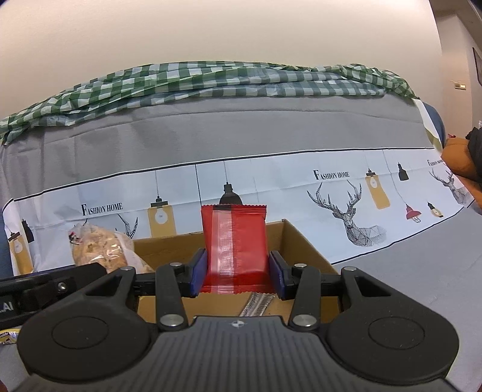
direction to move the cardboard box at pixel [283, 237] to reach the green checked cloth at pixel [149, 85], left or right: left
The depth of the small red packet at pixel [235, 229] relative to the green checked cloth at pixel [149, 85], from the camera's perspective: closer.
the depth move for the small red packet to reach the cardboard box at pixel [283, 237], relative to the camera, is farther
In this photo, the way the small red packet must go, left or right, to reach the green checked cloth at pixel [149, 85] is left.
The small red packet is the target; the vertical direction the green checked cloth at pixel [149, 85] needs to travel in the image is down.
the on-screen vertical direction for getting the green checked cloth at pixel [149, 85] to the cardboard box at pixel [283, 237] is down
